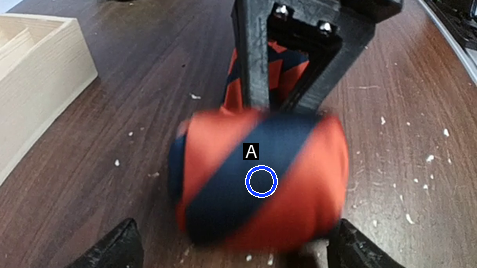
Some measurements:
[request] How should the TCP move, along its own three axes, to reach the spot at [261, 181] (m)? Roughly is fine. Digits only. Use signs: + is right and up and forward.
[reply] [0.01, 0.03, 0.00]
